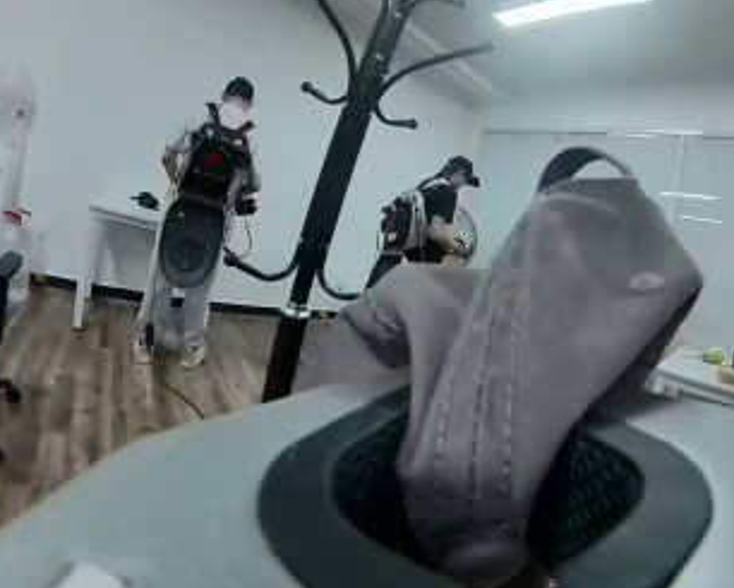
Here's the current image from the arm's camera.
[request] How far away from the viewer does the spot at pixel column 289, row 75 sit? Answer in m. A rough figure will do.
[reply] 2.80 m
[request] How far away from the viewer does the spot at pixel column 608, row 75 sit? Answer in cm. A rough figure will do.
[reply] 256 cm
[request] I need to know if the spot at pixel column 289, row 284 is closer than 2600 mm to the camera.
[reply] no
